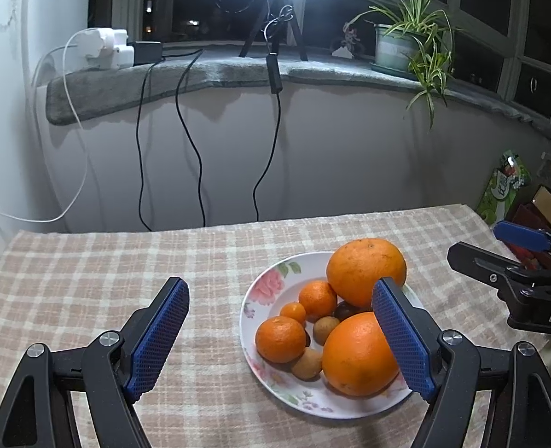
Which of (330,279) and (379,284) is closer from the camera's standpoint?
(379,284)

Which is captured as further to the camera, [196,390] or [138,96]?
[138,96]

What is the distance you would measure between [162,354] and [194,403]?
0.157 meters

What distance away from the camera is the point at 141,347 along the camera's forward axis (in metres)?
0.074

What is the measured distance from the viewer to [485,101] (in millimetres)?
549

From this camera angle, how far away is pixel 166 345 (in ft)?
0.298

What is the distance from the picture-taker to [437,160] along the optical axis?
24.87 inches

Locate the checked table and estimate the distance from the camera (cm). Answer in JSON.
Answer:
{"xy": [101, 267], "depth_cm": 29.9}

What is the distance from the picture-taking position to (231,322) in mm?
268

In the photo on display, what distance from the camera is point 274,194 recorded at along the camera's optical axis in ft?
1.933

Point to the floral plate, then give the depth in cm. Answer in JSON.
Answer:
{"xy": [253, 299], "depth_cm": 25.6}

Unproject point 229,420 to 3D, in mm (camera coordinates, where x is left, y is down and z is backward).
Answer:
(38, 160, -188)

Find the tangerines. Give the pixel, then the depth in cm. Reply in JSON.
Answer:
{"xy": [280, 338], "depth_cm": 20.0}

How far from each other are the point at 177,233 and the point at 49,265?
18.9 centimetres

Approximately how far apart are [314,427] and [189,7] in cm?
133.7

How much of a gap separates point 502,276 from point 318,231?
28.3 centimetres

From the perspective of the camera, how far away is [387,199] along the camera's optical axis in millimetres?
673

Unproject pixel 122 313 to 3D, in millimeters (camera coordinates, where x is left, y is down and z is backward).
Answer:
(159, 95, -256)

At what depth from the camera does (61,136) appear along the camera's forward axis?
0.399 meters

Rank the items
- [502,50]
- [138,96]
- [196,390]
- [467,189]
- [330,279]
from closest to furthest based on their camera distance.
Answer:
[196,390] → [330,279] → [138,96] → [467,189] → [502,50]
